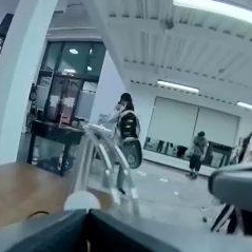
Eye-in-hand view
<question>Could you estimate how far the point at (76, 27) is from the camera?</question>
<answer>Approximately 5.28 m</answer>
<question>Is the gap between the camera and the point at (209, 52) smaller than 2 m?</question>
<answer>Nope</answer>
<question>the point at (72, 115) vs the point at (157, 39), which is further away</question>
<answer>The point at (72, 115)</answer>
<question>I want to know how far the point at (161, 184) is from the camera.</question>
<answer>Approximately 3.24 m</answer>
